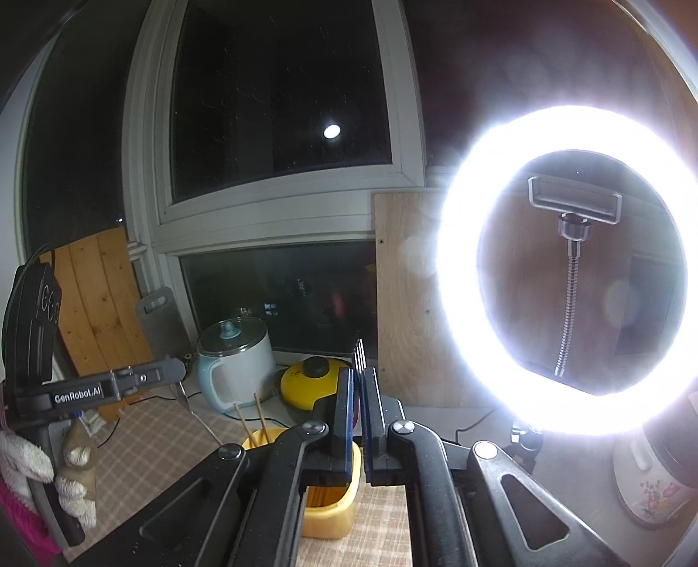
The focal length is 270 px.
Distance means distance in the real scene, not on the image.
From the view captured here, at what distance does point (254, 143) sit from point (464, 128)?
43.5 centimetres

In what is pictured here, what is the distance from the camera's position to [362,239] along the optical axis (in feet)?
1.692

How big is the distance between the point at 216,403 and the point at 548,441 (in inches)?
26.00

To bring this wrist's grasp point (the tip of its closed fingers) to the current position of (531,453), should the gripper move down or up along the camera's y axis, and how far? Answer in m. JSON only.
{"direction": "down", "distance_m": 0.122}

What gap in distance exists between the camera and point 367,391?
0.337 ft

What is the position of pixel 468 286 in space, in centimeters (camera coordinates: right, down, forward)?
(10.4, -1.5, 22.2)

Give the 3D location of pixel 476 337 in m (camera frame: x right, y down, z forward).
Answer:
(0.116, 0.032, 0.230)

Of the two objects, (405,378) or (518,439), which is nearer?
(518,439)

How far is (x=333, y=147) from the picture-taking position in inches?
18.02

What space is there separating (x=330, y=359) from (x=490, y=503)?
0.499 m

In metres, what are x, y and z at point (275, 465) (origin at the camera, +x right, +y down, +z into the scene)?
(-0.021, 0.044, 0.061)

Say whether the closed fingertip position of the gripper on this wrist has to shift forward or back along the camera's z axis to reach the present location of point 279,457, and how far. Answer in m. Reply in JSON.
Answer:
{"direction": "back", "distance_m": 0.065}

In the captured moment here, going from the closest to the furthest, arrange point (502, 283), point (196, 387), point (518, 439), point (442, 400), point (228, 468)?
1. point (228, 468)
2. point (518, 439)
3. point (502, 283)
4. point (442, 400)
5. point (196, 387)

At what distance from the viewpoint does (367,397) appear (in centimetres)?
9.9

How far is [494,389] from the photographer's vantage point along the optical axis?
226 millimetres

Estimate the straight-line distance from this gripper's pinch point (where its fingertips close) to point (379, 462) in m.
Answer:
0.061

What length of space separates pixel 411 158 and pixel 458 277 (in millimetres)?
302

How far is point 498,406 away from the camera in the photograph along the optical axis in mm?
475

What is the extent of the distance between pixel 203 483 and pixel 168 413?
635 mm

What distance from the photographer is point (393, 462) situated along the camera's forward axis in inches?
2.73

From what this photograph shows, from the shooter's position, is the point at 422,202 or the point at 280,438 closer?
the point at 280,438

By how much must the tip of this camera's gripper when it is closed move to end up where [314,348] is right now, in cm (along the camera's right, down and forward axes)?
(-9.7, 7.9, 55.7)

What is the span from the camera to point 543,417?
0.604 ft

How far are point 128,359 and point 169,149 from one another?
581mm

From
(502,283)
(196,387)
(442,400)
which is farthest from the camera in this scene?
(196,387)

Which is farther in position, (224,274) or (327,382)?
(224,274)

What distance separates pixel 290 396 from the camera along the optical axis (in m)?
0.455
